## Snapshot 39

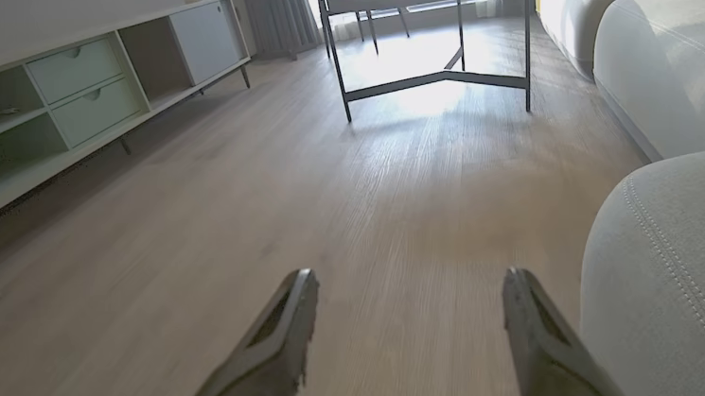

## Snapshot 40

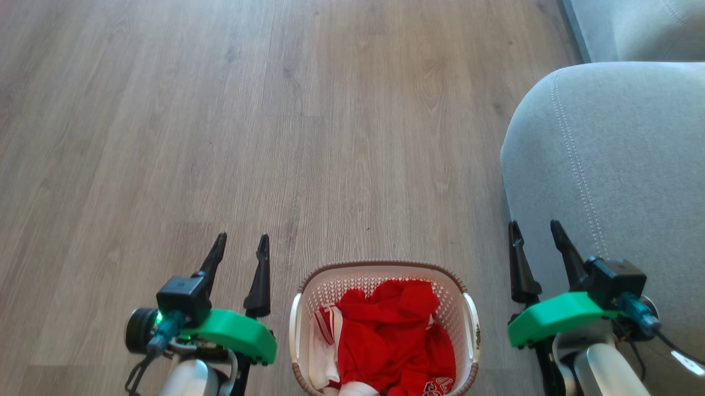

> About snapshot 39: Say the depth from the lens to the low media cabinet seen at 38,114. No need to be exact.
1.6 meters
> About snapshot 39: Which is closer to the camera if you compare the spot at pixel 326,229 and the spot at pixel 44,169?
The spot at pixel 326,229
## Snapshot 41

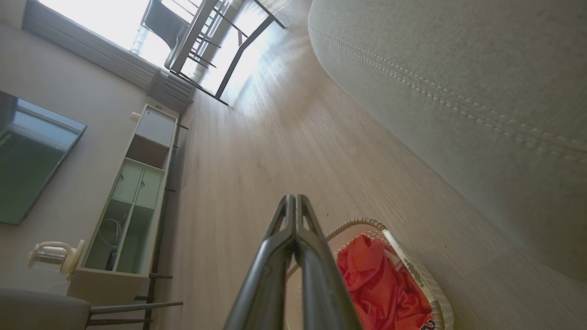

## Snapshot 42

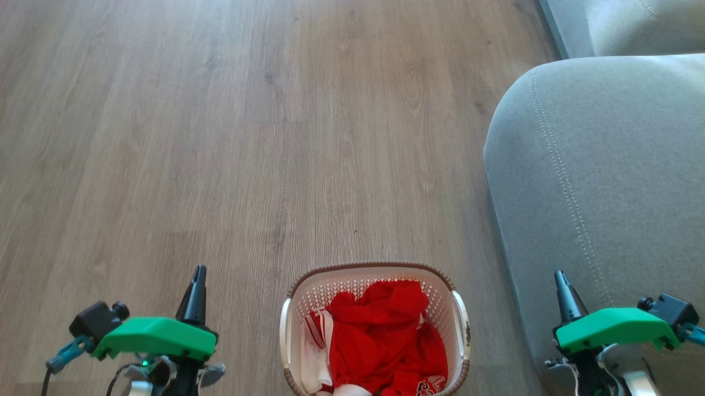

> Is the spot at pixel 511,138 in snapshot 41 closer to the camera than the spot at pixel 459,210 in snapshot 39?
Yes
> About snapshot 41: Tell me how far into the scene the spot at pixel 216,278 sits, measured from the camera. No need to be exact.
1.0 meters
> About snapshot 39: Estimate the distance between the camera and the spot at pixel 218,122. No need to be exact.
2.3 meters
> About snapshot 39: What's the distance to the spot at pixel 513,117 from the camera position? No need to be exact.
1.5 meters
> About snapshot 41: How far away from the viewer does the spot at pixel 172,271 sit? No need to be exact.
1.5 meters
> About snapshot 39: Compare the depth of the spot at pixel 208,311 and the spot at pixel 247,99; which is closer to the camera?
The spot at pixel 208,311
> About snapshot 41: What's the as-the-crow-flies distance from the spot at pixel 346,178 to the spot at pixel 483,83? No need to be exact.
0.5 meters
